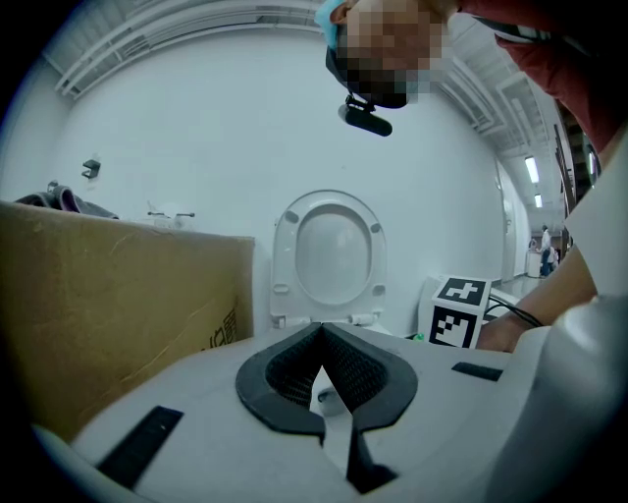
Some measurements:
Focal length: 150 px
[request] From the camera's point of view, which is nearer: the spot at pixel (392,223) or the spot at pixel (355,201)?
[reply] Between the spot at pixel (392,223) and the spot at pixel (355,201), the one more in the foreground is the spot at pixel (355,201).
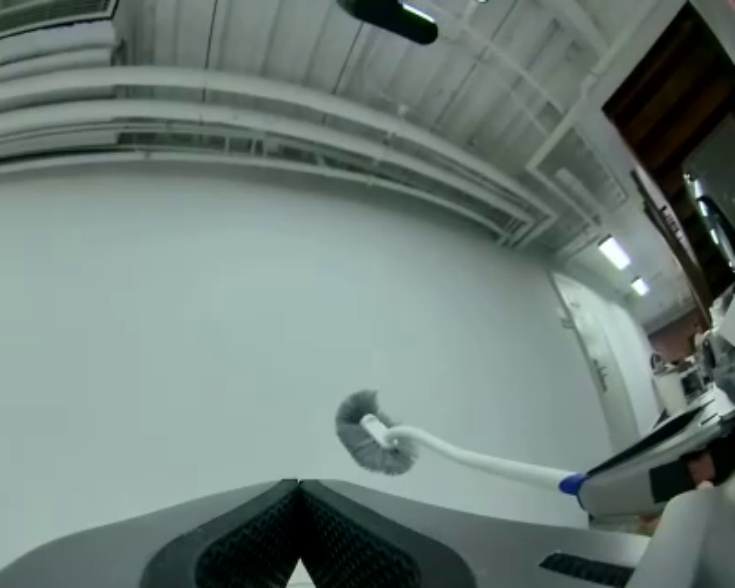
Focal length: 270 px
[request] From the camera's point of view, which is nearer: the spot at pixel (220,483) or the spot at pixel (349,362)?
[reply] Between the spot at pixel (220,483) and the spot at pixel (349,362), the one more in the foreground is the spot at pixel (220,483).
